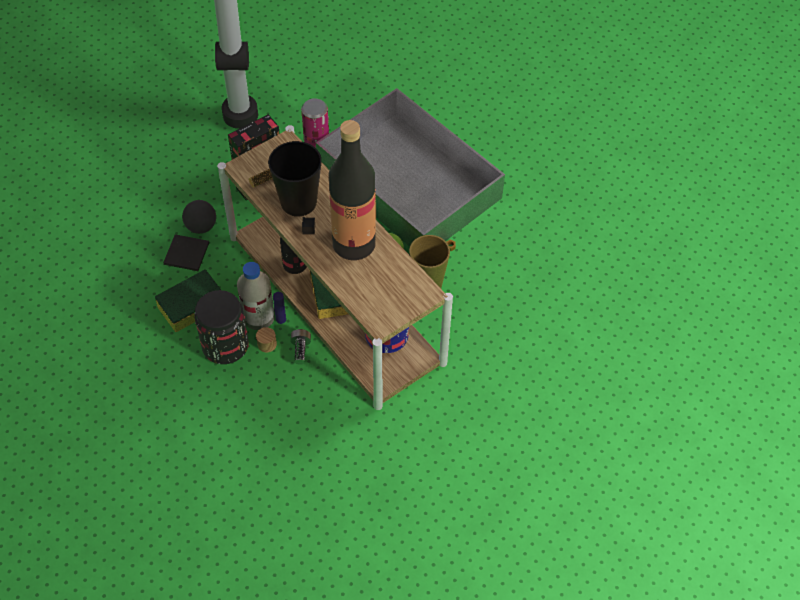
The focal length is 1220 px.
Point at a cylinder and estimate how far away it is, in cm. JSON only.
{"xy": [266, 339], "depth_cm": 224.7}
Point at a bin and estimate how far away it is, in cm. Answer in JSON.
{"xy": [419, 170], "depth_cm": 251.2}
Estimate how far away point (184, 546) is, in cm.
205.4
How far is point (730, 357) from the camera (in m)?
2.273
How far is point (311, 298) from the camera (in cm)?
231.7
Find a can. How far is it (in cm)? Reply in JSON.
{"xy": [314, 120], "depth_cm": 242.5}
